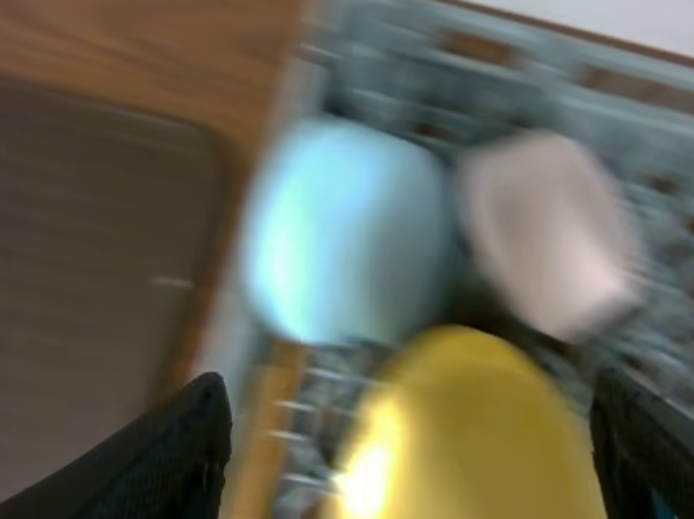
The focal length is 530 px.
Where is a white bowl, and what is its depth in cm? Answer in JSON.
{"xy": [542, 234], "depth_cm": 27.4}
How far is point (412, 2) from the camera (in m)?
0.32
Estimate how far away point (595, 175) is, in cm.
29.2
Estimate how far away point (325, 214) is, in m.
0.23
